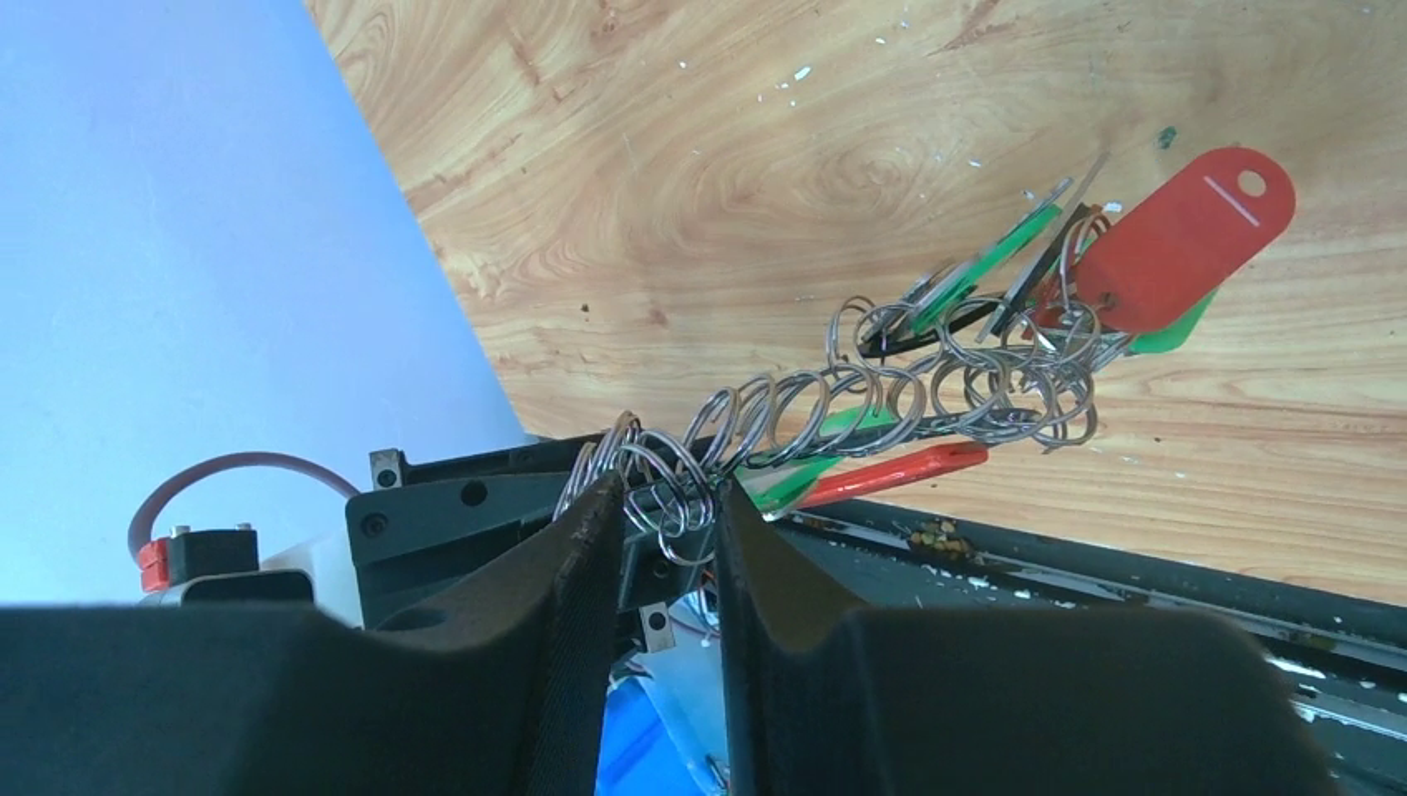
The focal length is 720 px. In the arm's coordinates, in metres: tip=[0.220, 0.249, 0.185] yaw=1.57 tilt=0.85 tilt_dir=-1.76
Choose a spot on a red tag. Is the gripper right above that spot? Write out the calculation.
Red tag: at (1218, 211)
Spot straight below the gripper: (1064, 225)
Error right in the image ≈ 0.051 m
Error up in the image ≈ 0.049 m
Image right, in the arm's axes = (cos(yaw), sin(yaw)) = (cos(1.57), sin(1.57)) = (0.001, 1.000)
Image up, in the arm's axes = (-sin(yaw), cos(yaw)) = (-1.000, 0.001)
Move = error right · image right + error up · image up = 0.051 · (0.001, 1.000) + 0.049 · (-1.000, 0.001) = (-0.049, 0.051) m
Goal = tip + move = (0.220, 0.249) + (-0.049, 0.051) = (0.171, 0.300) m
Length of the move = √((-0.049)² + 0.051²) = 0.071 m
Lined up (within 0.02 m)? 0.071 ≥ 0.02, so no
